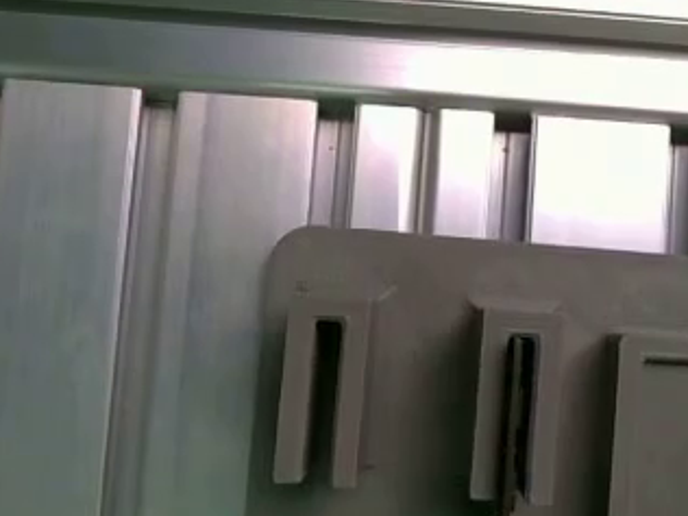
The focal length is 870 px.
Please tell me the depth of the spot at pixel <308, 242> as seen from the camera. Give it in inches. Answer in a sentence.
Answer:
In this image, the depth of the spot at pixel <308, 242> is roughly 7.3 inches.
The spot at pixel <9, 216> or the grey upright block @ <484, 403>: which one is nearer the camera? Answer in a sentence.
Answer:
The spot at pixel <9, 216> and the grey upright block @ <484, 403> differ in depth, and the closer of them is the grey upright block @ <484, 403>.
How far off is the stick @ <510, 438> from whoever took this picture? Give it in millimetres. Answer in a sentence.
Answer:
The estimated depth of the stick @ <510, 438> from the camera is 162 millimetres.
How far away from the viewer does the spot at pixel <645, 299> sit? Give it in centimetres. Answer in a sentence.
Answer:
The distance from the camera to the spot at pixel <645, 299> is 17.9 centimetres.
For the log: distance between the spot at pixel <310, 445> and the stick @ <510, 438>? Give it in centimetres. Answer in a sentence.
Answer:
A straight line from the spot at pixel <310, 445> to the stick @ <510, 438> would be 3.8 centimetres long.
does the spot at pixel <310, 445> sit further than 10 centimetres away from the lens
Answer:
Yes
